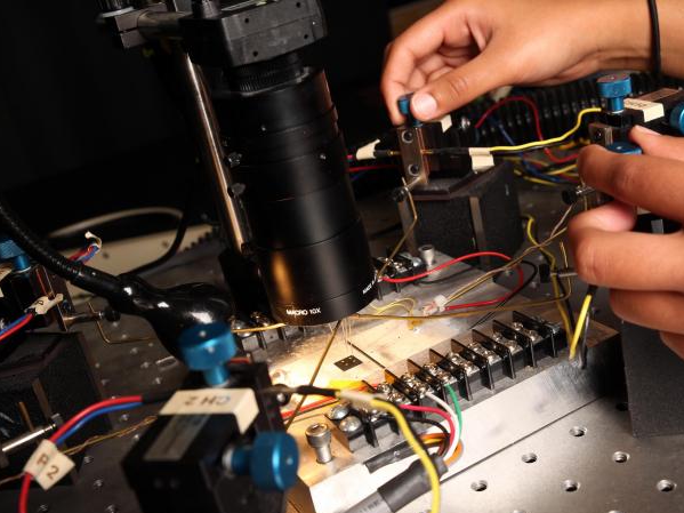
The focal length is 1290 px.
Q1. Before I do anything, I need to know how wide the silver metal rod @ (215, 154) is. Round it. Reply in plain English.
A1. The estimated width of the silver metal rod @ (215, 154) is 1 centimetre.

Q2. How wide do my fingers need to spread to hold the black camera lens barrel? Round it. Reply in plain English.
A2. The width of the black camera lens barrel is 5 centimetres.

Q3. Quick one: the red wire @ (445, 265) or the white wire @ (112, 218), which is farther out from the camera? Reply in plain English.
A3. Comparing the red wire @ (445, 265) and the white wire @ (112, 218), the more distant object is the white wire.

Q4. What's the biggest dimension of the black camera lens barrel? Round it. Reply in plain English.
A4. The estimate for the length of the black camera lens barrel is 13 centimetres.

